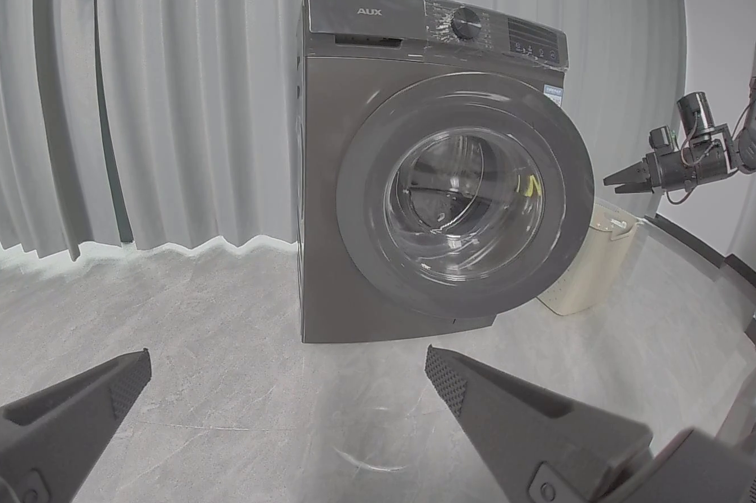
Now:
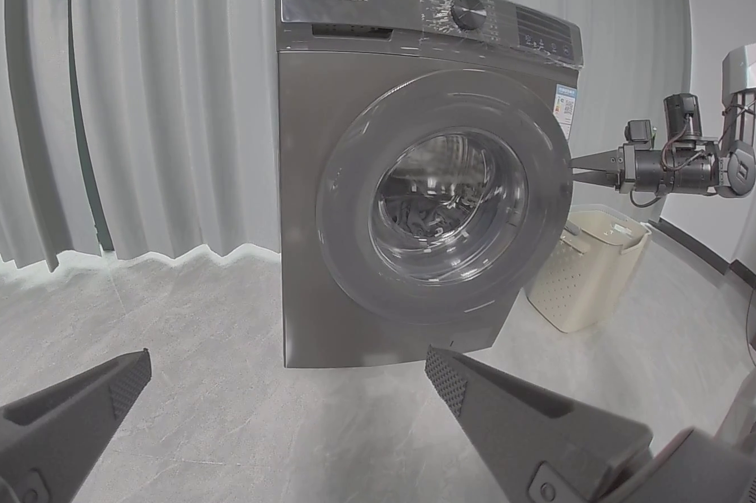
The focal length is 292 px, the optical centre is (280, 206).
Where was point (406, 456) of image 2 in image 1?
[416, 421]
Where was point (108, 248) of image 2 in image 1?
[128, 240]
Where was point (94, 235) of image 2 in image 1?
[115, 227]
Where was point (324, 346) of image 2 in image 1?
[338, 328]
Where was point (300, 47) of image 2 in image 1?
[323, 54]
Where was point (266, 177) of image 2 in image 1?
[281, 170]
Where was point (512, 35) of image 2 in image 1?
[504, 43]
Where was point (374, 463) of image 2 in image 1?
[387, 426]
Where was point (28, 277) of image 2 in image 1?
[48, 267]
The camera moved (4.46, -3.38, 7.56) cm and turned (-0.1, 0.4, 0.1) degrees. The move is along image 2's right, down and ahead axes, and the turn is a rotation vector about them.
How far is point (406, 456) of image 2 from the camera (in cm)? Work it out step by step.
Match in image 1: (416, 421)
Lens distortion: too large to triangulate
Depth ≈ 46.5 cm
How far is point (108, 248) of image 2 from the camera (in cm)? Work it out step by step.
Match in image 1: (128, 240)
Lens distortion: too large to triangulate
Depth ≈ 114.7 cm
